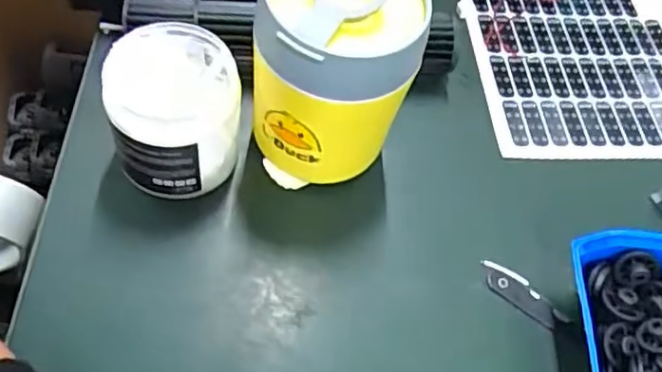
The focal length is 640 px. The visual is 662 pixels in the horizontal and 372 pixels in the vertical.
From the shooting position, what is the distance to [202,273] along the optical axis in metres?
0.380

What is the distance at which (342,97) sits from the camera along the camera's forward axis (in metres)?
0.327

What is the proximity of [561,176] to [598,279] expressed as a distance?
0.338 ft

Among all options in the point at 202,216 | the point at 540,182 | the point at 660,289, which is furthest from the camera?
the point at 540,182

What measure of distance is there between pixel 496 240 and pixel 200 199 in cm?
18.8

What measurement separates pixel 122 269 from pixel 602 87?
1.240 ft

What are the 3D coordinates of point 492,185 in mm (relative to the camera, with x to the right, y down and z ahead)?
(110, -1, 436)

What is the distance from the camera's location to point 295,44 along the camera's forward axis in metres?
0.302

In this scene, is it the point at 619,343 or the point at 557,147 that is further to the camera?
the point at 557,147

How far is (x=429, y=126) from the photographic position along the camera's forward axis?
45.3 cm

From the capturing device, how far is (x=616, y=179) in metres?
0.454

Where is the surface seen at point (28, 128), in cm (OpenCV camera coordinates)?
(-49.8, -9.6, 106.7)

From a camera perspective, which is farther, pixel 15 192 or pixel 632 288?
pixel 15 192

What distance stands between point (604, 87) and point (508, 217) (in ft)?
0.520

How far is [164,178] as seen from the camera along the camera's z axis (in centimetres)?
37.4

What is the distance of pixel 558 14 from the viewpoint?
0.533 metres

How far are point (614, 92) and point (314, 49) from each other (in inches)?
12.00

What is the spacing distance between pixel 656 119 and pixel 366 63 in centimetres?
29.4

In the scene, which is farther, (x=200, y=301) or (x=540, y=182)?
(x=540, y=182)

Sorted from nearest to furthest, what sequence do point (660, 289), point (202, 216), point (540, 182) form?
point (660, 289)
point (202, 216)
point (540, 182)

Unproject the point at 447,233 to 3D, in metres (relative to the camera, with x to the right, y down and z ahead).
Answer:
(0.075, 0.030, 0.415)

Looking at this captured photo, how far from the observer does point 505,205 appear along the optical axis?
42.9 centimetres

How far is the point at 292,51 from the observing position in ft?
1.007
